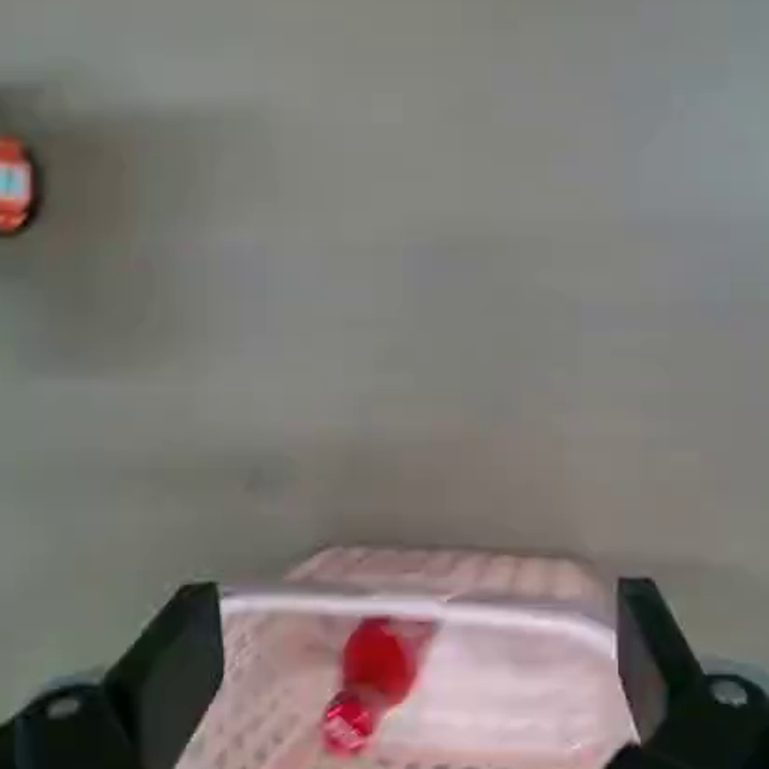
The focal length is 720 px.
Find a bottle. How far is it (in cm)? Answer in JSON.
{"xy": [384, 647], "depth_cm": 47.9}
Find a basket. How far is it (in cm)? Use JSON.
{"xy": [518, 695], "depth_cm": 55.5}
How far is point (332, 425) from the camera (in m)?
0.561
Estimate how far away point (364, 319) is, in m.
0.551
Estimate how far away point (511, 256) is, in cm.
53.2
